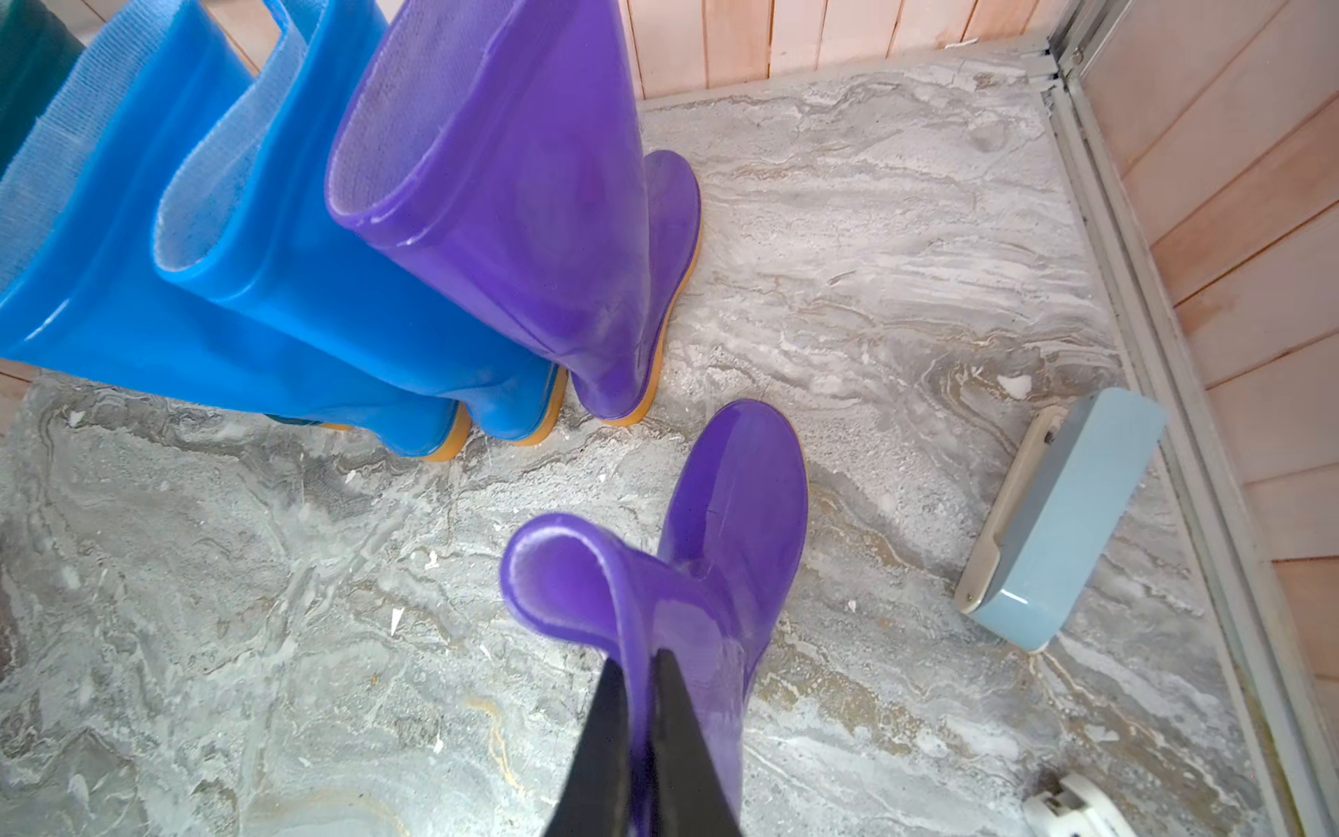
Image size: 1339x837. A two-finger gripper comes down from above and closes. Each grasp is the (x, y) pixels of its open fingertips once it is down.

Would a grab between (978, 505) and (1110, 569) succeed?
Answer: Yes

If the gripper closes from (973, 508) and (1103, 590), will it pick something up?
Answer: Yes

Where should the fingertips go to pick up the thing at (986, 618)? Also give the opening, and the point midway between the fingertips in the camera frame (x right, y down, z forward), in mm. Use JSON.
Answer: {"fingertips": [[985, 478], [1136, 539]], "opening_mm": 80, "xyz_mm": [253, 54, 285]}

